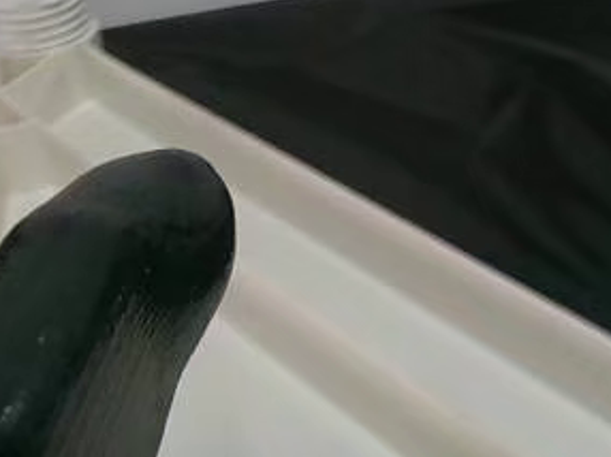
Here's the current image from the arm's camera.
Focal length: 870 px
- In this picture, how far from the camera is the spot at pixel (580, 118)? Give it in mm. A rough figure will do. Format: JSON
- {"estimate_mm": 410}
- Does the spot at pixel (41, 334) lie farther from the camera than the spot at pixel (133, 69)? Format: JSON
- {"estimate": false}
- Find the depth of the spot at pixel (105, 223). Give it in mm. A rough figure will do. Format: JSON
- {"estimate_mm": 79}
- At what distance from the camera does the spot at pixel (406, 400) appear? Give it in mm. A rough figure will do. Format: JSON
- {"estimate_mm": 260}
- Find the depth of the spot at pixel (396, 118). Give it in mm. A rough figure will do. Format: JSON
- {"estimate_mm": 415}
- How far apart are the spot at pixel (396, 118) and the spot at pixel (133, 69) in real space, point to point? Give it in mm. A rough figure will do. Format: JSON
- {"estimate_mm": 140}
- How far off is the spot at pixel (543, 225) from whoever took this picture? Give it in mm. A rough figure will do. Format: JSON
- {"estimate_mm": 342}
